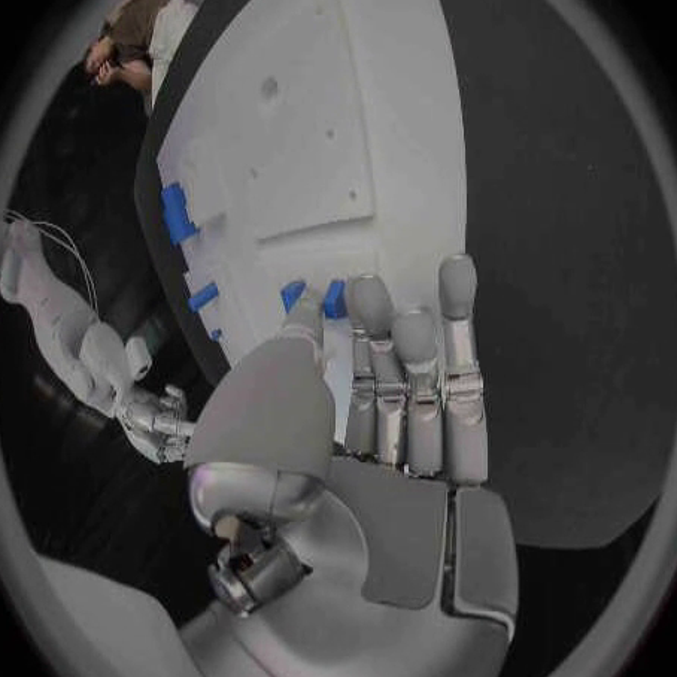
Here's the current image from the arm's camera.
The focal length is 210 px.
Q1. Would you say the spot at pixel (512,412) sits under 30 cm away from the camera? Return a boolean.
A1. True

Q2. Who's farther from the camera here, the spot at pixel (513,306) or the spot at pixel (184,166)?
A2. The spot at pixel (184,166)

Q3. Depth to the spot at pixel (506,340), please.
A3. 10.4 cm

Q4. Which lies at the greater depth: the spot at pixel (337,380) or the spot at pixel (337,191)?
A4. The spot at pixel (337,380)

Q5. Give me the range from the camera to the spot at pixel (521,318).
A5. 9.2 cm

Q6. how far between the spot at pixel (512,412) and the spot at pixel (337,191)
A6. 17.9 cm

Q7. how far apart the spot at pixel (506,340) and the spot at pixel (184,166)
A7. 31.8 cm

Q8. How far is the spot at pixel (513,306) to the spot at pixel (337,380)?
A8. 15.8 cm

